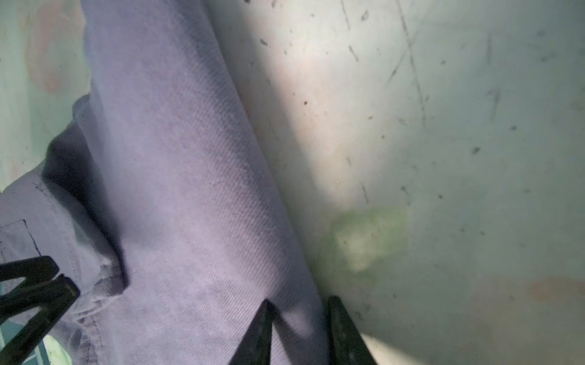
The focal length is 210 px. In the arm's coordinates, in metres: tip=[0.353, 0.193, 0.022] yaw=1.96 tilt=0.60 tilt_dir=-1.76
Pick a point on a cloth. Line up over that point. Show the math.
Cloth: at (177, 158)
Where the gripper would land: (296, 305)
Offset right in the picture ~ -0.049 m
Offset up in the picture ~ 0.062 m
Picture right, in the arm's axes = (cos(yaw), sin(yaw)) = (cos(1.96), sin(1.96)) = (-0.379, 0.925)
Picture up, in the arm's axes = (-sin(yaw), cos(yaw)) = (-0.925, -0.379)
Move = offset right * picture right + offset up * picture up = -0.049 * (-0.379, 0.925) + 0.062 * (-0.925, -0.379) = (-0.039, -0.069) m
Target = tip + move = (0.353, 0.193) + (-0.039, -0.069) = (0.314, 0.124) m
Distance to move = sqrt((-0.039)**2 + (-0.069)**2) = 0.079 m
Already lined up (within 0.02 m)? 0.079 >= 0.02, so no
